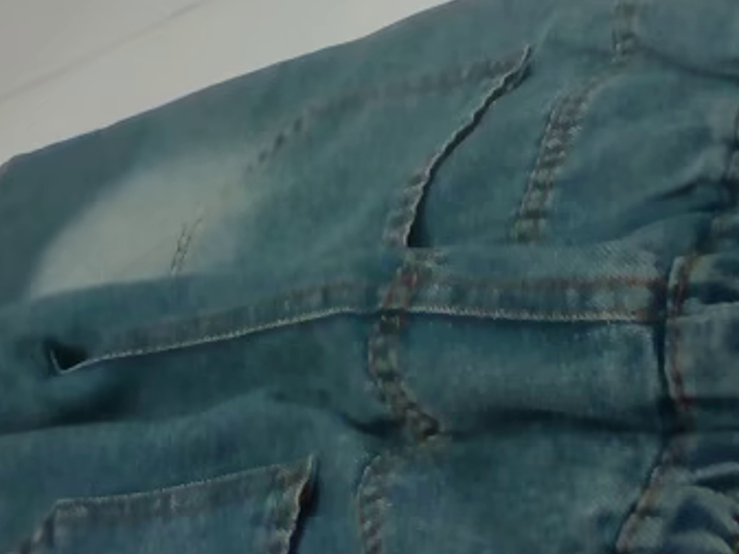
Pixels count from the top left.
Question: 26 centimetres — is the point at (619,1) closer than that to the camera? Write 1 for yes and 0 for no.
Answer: 0

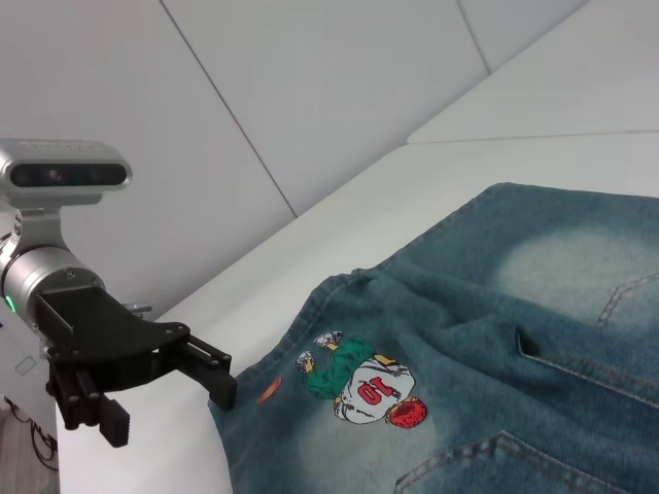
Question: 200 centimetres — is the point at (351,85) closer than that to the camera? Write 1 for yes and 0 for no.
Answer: 1

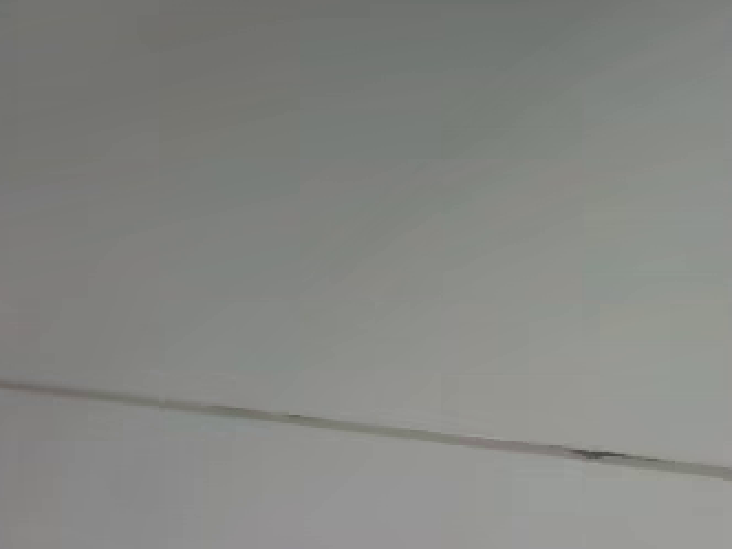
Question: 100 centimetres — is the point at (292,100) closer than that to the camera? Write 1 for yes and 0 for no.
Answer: 1

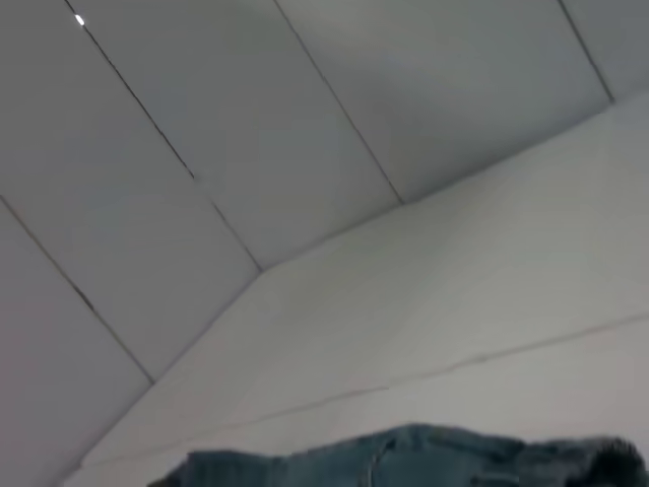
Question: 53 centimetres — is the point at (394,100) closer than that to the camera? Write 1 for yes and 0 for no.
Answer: 0

